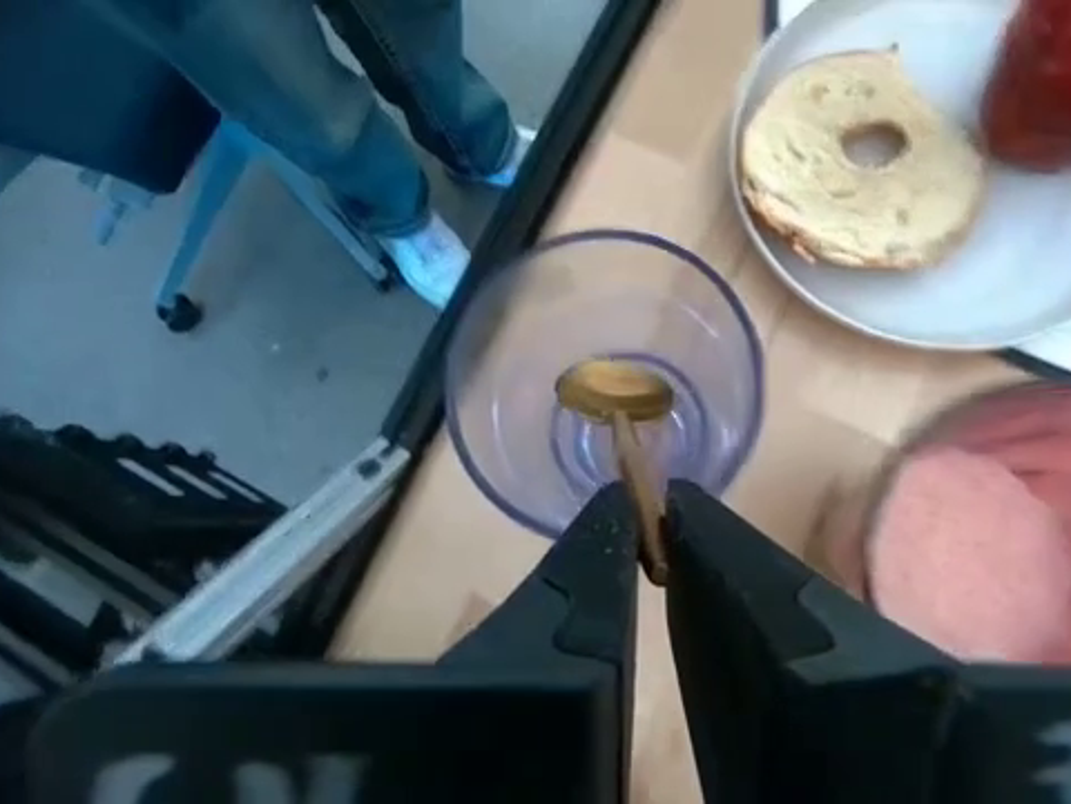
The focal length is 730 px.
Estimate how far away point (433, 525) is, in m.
0.338
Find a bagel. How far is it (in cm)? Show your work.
Location: (862, 215)
Opposite edges: (781, 83), (935, 261)
Size in pixels = √((935 - 781)² + (261 - 83)²) = 235 px
Actual size ≈ 10.3 cm
Depth = focal length · actual size / size in pixels = 730 · 10.3 / 235 = 32.0 cm
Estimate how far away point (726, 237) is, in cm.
34.4
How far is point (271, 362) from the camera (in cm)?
114.1
